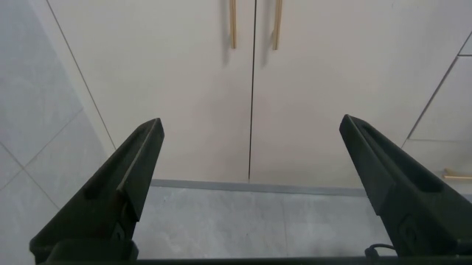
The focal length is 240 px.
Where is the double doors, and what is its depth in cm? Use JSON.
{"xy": [310, 87], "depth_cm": 53.1}
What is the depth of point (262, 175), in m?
0.741
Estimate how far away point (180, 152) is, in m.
0.697
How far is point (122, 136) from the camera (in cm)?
67.4
